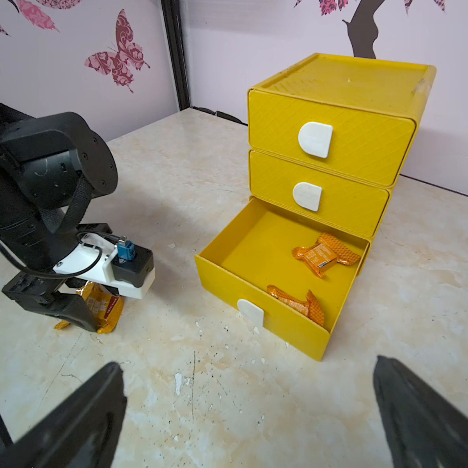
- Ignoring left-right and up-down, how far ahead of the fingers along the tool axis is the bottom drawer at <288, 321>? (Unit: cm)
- Approximately 16.1 cm
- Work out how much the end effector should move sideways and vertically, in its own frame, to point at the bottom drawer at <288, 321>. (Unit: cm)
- Right by 4.0 cm, down by 13.8 cm
